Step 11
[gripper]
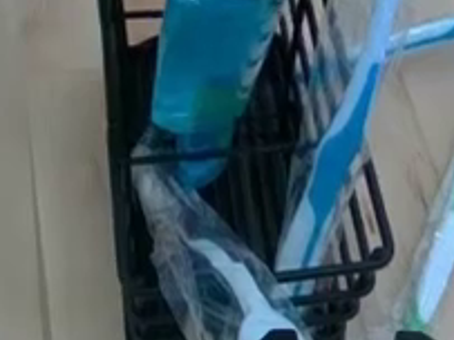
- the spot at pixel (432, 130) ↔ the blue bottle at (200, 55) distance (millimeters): 186
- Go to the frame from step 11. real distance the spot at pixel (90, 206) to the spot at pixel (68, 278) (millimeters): 33
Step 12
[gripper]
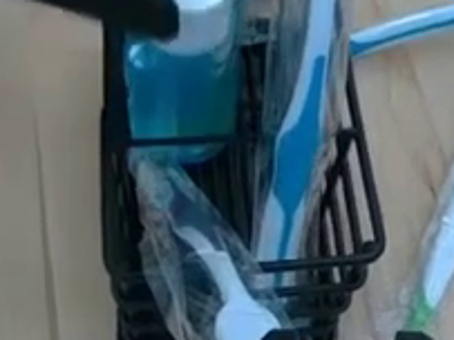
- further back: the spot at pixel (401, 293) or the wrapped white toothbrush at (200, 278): spot at pixel (401, 293)
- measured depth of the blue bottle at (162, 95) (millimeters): 194
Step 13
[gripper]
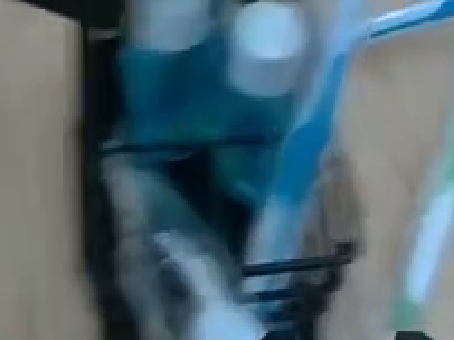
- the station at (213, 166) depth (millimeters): 218
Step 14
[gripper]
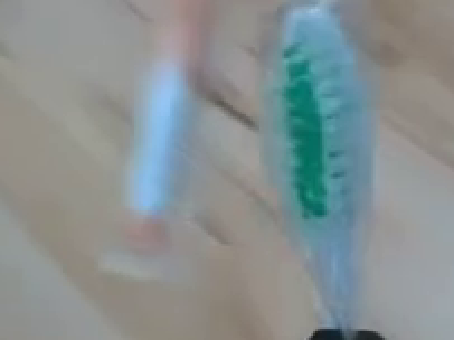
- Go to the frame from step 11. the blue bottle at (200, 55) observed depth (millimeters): 183
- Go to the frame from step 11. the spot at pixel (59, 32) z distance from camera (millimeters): 352
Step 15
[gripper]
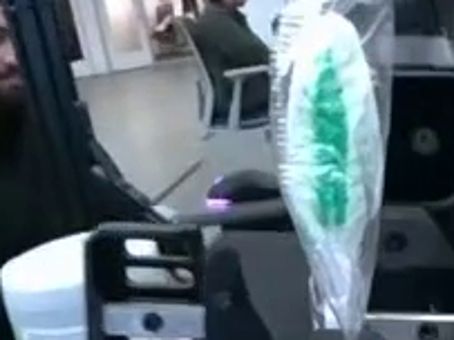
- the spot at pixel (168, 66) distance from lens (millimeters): 4826
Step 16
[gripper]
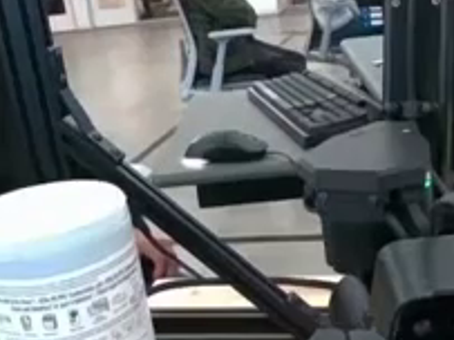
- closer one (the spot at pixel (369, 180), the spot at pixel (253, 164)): spot at pixel (369, 180)
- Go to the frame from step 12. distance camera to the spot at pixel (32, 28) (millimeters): 345
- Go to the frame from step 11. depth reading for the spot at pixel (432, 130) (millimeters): 337
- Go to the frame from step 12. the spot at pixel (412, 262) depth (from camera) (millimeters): 298
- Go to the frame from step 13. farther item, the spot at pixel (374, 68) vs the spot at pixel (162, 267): spot at pixel (374, 68)
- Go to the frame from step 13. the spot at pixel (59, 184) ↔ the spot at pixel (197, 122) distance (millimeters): 112
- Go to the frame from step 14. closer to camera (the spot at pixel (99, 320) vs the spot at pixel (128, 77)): spot at pixel (99, 320)
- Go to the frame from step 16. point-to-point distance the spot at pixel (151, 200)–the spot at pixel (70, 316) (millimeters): 190
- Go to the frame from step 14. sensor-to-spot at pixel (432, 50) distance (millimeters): 245
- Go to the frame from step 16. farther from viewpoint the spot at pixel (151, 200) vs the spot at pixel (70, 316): spot at pixel (151, 200)
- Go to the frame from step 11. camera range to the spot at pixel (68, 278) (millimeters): 292
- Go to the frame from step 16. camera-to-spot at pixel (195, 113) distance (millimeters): 1326
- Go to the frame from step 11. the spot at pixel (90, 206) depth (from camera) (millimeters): 308
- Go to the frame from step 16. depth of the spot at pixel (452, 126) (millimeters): 408
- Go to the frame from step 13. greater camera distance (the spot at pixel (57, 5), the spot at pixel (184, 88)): spot at pixel (184, 88)
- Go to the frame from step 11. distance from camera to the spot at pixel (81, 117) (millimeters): 330
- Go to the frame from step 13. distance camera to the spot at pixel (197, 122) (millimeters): 218
